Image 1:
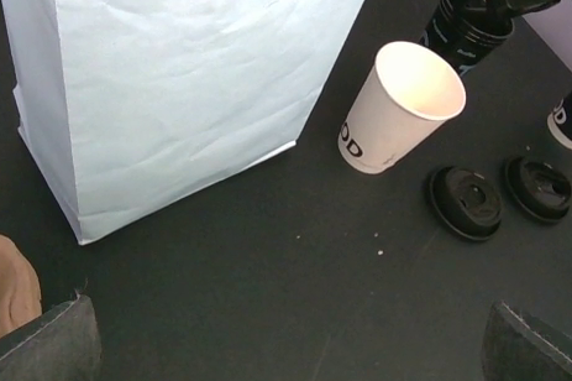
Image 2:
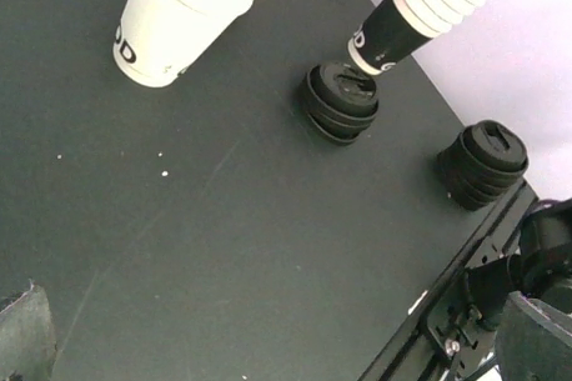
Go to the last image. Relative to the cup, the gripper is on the right.
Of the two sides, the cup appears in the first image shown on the right.
